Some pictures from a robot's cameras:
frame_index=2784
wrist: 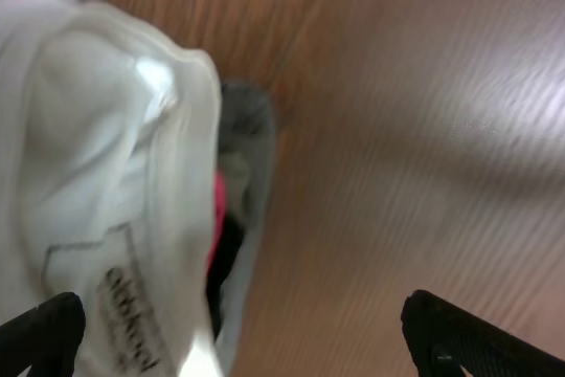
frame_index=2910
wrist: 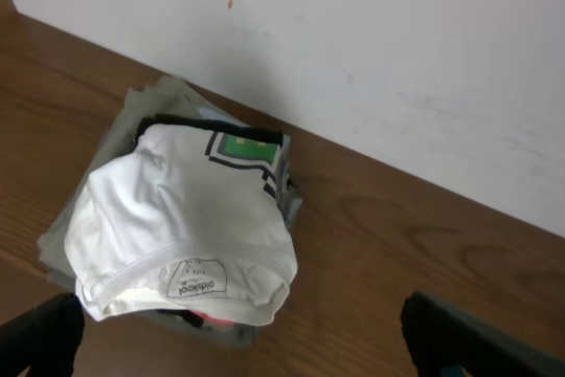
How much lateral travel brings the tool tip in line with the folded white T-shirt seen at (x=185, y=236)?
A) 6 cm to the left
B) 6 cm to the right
A
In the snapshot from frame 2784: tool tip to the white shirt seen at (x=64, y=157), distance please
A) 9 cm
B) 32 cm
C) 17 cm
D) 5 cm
A
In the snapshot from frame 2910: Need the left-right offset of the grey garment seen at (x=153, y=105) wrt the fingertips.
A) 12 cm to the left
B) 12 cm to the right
A
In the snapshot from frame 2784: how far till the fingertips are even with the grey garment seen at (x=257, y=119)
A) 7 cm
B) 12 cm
B
